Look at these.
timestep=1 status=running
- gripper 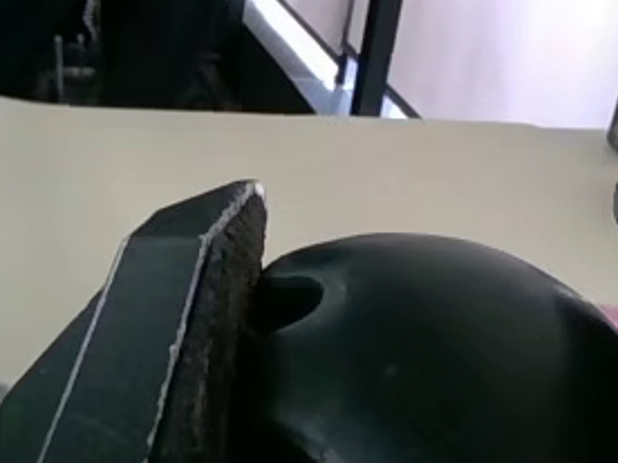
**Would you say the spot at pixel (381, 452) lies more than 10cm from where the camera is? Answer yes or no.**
No

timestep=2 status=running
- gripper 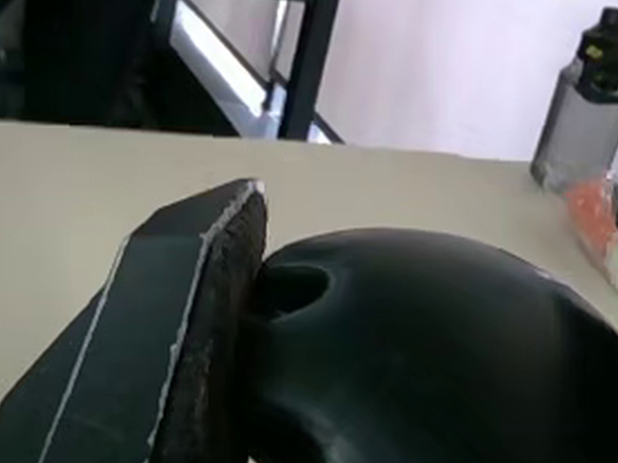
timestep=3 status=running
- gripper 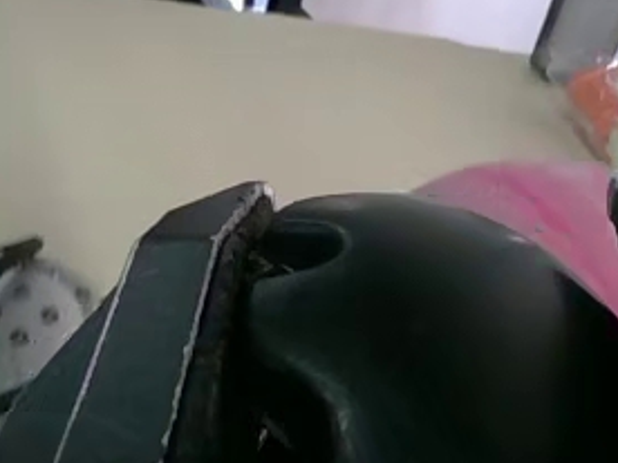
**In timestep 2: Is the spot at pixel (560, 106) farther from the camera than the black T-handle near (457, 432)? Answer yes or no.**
Yes

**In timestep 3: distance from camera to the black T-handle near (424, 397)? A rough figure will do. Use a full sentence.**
The black T-handle near (424, 397) appears at a camera distance of 7cm.

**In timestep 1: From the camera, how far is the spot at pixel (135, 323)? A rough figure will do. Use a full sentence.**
The camera is separated from the spot at pixel (135, 323) by 7cm.

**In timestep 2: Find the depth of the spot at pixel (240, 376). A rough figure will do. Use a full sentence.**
The camera is separated from the spot at pixel (240, 376) by 8cm.

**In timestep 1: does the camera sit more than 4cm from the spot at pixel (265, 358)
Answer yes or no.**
Yes

